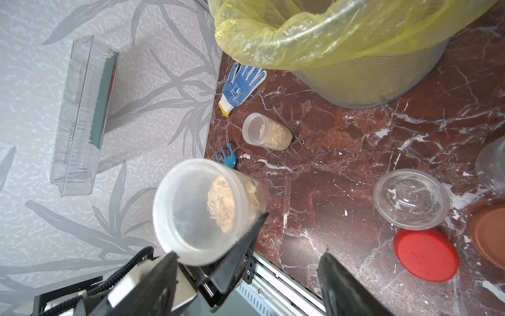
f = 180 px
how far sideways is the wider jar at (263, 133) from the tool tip Right: 0.032 m
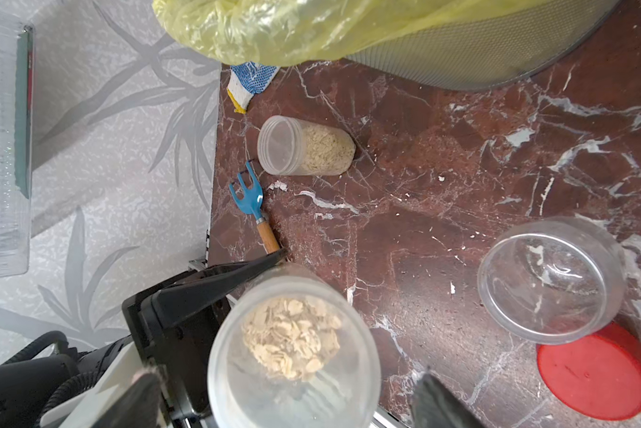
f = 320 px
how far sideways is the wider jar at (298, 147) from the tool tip Right: 0.014 m
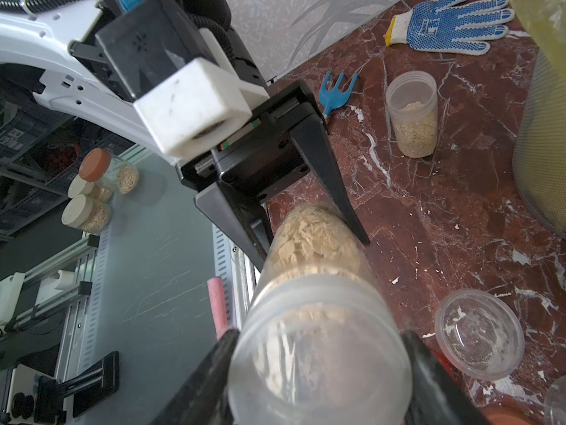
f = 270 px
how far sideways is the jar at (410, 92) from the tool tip Right: 0.127 m
